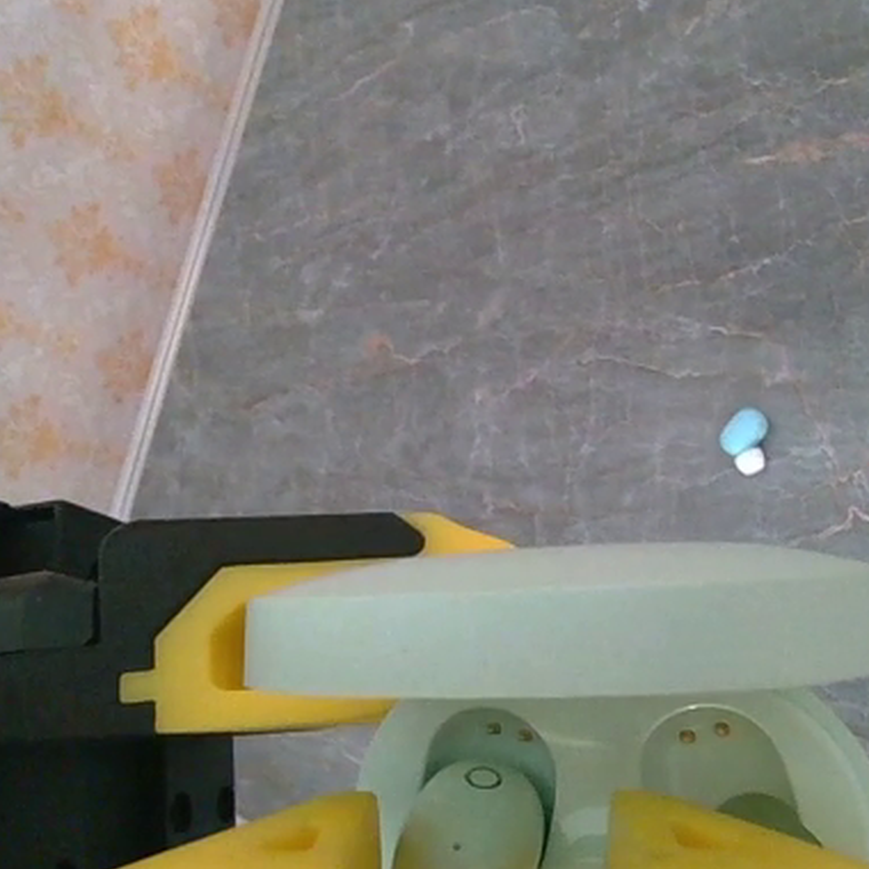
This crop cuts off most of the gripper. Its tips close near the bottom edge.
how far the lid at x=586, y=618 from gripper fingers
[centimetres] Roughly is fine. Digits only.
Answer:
4
